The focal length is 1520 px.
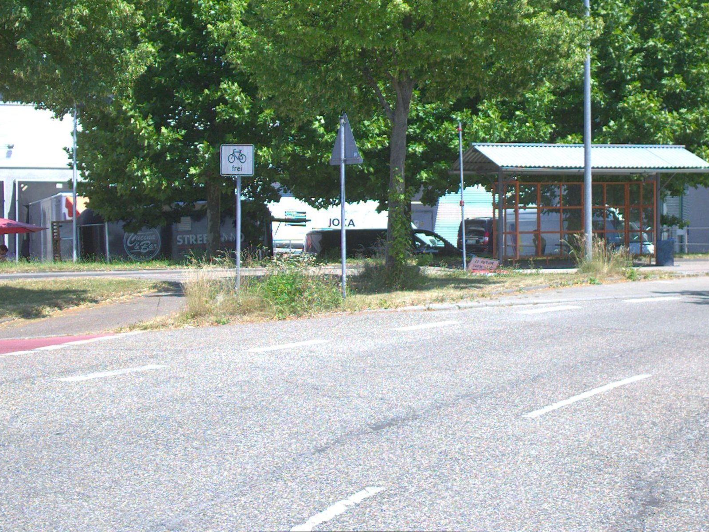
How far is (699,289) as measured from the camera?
27.6 m

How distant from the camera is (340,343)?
1748cm

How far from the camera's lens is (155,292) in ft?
87.6

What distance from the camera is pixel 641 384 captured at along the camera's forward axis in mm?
14074

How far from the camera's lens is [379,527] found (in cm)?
771

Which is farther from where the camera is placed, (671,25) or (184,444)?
(671,25)

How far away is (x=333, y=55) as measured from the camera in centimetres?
2470

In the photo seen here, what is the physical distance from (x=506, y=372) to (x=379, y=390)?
77.0 inches

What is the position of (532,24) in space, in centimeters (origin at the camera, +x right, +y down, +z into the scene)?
(279, -377, 2382)

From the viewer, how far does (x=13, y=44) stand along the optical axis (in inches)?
848

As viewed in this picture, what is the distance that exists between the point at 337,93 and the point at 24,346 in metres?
8.70

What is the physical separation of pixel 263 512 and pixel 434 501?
101 centimetres

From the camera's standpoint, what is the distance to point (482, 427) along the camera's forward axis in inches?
446

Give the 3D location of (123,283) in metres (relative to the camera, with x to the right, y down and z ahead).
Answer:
(-4.32, 0.33, 28.39)

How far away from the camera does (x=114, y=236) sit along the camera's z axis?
38.2m

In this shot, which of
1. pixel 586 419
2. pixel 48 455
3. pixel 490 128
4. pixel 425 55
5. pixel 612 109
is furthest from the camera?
pixel 612 109

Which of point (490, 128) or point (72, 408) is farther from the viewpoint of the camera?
point (490, 128)

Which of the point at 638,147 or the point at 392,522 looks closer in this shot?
the point at 392,522

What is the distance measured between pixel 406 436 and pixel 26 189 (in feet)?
168

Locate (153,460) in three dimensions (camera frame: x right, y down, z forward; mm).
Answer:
(-1270, 1218, 9594)

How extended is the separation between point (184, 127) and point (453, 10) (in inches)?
450

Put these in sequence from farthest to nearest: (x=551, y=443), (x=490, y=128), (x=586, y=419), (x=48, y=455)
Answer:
(x=490, y=128)
(x=586, y=419)
(x=551, y=443)
(x=48, y=455)

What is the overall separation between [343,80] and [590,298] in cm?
535
